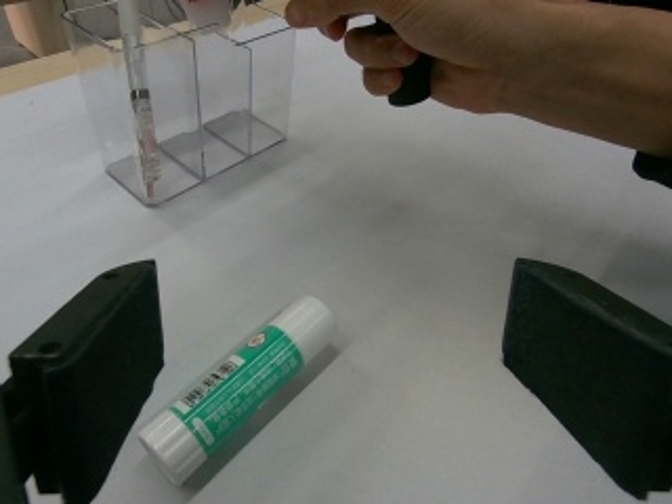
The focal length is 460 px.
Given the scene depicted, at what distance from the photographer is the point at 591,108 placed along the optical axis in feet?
0.739

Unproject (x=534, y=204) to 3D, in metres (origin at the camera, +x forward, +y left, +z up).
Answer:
(0.336, -0.140, 0.034)

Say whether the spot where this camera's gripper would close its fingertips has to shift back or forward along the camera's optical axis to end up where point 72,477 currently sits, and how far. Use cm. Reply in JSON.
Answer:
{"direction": "back", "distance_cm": 5.1}

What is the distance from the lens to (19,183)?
280 mm

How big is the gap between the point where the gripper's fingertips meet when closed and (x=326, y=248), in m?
0.163

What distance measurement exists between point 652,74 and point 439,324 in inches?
5.85

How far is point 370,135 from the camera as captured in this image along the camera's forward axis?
1.224 ft

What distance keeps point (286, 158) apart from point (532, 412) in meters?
0.225

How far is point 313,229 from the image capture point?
287 mm

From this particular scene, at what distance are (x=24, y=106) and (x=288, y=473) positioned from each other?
34.7 centimetres

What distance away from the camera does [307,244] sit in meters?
0.277

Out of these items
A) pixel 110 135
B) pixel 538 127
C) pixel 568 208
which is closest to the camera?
pixel 110 135

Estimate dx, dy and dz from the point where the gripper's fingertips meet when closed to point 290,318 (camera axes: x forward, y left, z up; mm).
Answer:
(95, 21, -23)

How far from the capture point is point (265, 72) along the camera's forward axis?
29.2 centimetres

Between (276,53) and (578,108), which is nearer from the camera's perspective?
(578,108)

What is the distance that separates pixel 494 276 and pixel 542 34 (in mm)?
132

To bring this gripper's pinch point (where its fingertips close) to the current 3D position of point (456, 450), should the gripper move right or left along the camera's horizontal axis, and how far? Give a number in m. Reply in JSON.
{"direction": "right", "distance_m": 0.052}

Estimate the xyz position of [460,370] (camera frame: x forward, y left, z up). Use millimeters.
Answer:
(230, -61, -59)

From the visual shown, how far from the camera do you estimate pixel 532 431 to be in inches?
8.41

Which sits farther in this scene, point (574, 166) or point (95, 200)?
point (574, 166)

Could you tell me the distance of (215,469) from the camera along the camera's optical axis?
0.592 ft

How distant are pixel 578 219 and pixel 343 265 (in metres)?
0.177

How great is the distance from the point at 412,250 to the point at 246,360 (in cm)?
13.5

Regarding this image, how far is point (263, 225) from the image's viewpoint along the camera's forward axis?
0.283 meters

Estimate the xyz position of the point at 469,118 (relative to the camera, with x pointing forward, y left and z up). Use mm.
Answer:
(412, -116, 118)

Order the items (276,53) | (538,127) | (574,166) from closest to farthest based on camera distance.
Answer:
1. (276,53)
2. (574,166)
3. (538,127)

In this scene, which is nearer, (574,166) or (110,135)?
(110,135)
